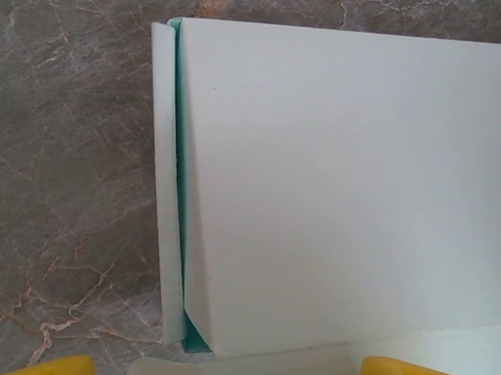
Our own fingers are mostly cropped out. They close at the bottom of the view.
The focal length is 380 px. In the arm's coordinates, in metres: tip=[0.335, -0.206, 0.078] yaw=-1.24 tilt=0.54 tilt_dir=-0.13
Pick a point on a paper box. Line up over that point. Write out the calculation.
Paper box: pixel (346, 176)
Where the gripper would land: (226, 374)
Gap right in the picture ≈ 0.040 m
Gap up in the picture ≈ 0.052 m
Picture right, in the arm's axes = (cos(yaw), sin(yaw)) = (cos(-1.24), sin(-1.24)) = (0.325, -0.946)
Picture up, in the arm's axes = (-sin(yaw), cos(yaw)) = (0.946, 0.325)
Move = gap right × picture right + gap up × picture up = 0.040 × (0.325, -0.946) + 0.052 × (0.946, 0.325) = (0.062, -0.021) m
New position = tip + move = (0.335, -0.206) + (0.062, -0.021) = (0.397, -0.227) m
Length of the move = √(0.062² + (-0.021)²) = 0.065 m
Lined up before moving (within 0.02 m)? 0.065 ≥ 0.02, so no
